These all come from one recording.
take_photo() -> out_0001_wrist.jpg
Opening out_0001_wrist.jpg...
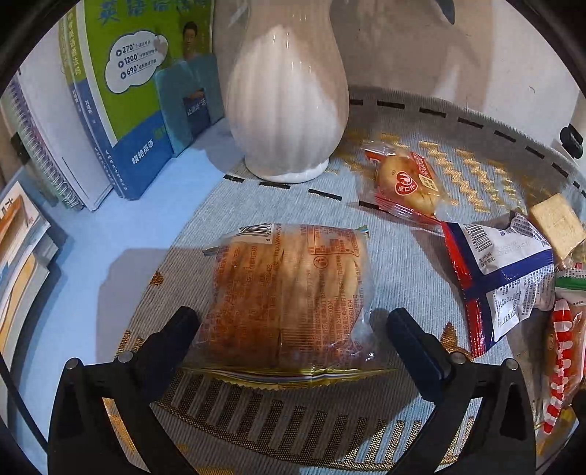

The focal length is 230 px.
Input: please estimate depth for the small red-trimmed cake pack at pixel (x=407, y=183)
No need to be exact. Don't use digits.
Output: one hundred thirty millimetres
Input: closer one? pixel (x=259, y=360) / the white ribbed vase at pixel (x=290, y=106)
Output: pixel (x=259, y=360)
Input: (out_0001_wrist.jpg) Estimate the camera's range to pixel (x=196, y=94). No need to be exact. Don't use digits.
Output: two hundred ten millimetres
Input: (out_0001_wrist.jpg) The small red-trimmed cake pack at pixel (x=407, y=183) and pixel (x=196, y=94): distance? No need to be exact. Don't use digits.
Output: two hundred forty-seven millimetres
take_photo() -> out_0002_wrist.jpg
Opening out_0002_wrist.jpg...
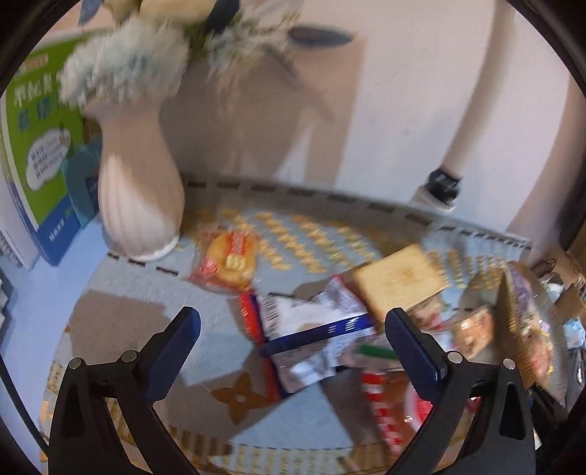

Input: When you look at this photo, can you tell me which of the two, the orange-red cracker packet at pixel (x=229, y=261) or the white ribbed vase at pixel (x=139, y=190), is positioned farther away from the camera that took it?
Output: the orange-red cracker packet
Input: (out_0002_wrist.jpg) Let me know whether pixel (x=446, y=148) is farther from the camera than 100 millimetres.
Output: yep
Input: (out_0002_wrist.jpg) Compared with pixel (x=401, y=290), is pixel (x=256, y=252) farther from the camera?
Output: yep
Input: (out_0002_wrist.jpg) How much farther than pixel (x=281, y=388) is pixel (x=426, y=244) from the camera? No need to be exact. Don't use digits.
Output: eighty-two millimetres
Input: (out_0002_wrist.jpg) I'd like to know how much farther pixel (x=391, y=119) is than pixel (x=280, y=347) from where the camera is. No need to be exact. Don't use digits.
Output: seventy-three millimetres
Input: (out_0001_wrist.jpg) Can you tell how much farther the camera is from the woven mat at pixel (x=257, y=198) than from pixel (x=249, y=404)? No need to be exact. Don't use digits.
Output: eighty-four millimetres
